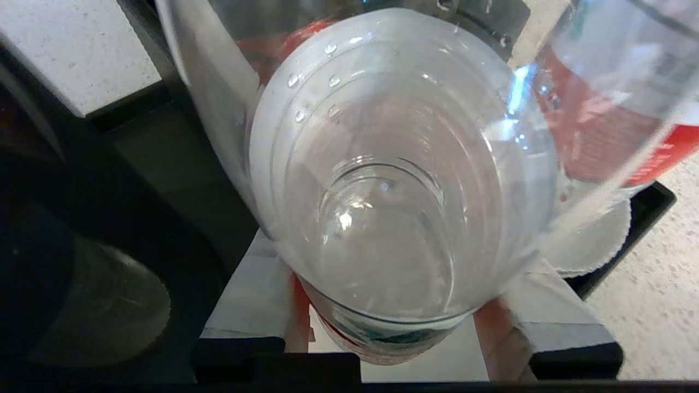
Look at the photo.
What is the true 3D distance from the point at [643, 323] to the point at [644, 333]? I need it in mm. 5
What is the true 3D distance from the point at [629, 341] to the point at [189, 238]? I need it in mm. 223
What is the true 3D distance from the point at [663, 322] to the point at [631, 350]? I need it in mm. 24
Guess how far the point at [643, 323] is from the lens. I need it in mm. 176
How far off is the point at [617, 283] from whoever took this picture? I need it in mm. 185
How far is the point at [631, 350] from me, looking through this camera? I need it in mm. 170
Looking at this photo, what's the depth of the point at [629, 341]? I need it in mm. 172
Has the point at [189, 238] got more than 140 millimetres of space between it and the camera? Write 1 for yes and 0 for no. 1
